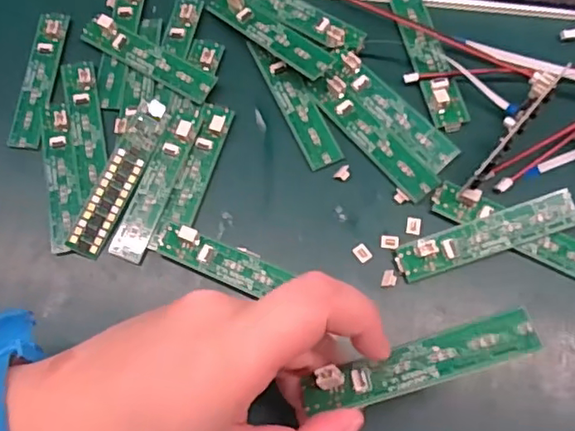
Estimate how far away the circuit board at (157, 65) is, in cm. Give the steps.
Edges: (87, 23), (210, 92)
Actual size ≈ 7.6 cm
Apparent size = sqrt((210 - 87)^2 + (92 - 23)^2) = 141 px
Focal length ≈ 570 px
Distance from the camera = focal length * actual size / apparent size = 570 * 7.6 / 141 = 30.7 cm
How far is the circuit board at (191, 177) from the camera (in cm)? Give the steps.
Edges: (216, 106), (155, 250)
Actual size ≈ 7.9 cm
Apparent size = sqrt((216 - 155)^2 + (250 - 106)^2) = 156 px
Distance from the camera = focal length * actual size / apparent size = 570 * 7.9 / 156 = 28.9 cm
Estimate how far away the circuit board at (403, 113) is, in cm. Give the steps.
Edges: (333, 51), (454, 159)
Actual size ≈ 8.2 cm
Apparent size = sqrt((454 - 333)^2 + (159 - 51)^2) = 162 px
Distance from the camera = focal length * actual size / apparent size = 570 * 8.2 / 162 = 28.9 cm
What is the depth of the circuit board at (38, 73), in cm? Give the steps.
Edges: (56, 14), (22, 149)
Actual size ≈ 7.7 cm
Apparent size = sqrt((56 - 22)^2 + (149 - 14)^2) = 139 px
Distance from the camera = focal length * actual size / apparent size = 570 * 7.7 / 139 = 31.6 cm
